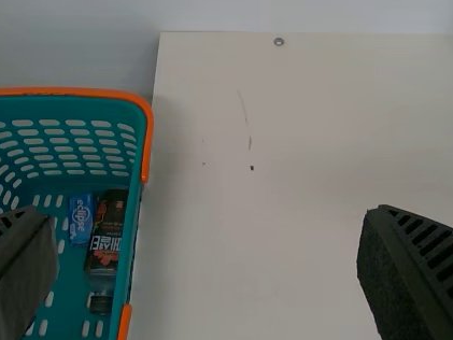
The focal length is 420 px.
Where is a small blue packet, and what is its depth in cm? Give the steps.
Position in the image: (81, 218)
Edge pixels: (80, 196), (80, 244)
Size in the image = 244 - 196 = 48 px
Real size ≈ 7.0 cm
Distance = focal length · real size / size in the image = 420 · 7.0 / 48 = 61.2 cm
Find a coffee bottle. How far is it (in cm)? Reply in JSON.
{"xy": [104, 241], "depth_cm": 53.3}
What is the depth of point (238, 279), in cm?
44.3
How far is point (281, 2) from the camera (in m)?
0.559
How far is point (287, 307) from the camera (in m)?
0.430
